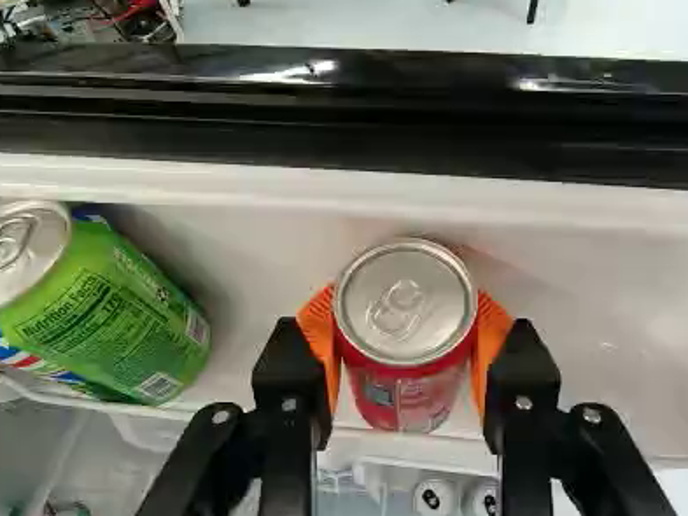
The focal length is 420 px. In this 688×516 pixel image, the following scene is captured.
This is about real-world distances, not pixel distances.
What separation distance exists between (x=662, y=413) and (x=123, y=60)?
299 mm

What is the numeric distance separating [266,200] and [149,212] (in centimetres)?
8.7

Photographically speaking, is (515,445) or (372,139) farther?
(372,139)

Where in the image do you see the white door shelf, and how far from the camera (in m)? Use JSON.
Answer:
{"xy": [674, 207], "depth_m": 0.125}

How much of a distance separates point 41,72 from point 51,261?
7.2 cm

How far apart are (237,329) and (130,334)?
0.064 meters

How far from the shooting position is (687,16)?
1.344m

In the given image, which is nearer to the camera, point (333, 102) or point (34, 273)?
point (333, 102)

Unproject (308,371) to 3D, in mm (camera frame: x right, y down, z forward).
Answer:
(-10, 33, 129)

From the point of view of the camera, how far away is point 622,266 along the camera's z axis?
7.25 inches

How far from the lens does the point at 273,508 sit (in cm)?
10.4

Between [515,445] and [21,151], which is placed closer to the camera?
[515,445]

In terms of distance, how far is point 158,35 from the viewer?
4.750 ft

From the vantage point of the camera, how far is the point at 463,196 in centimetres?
14.4

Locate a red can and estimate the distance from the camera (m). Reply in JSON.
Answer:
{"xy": [408, 396], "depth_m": 0.147}

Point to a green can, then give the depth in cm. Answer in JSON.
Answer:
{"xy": [116, 322], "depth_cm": 20.6}

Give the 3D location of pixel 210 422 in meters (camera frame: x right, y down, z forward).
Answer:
(-0.037, 0.046, 0.129)

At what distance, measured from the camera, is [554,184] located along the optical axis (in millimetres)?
133

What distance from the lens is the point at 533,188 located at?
0.136m

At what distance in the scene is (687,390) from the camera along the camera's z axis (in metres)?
0.201
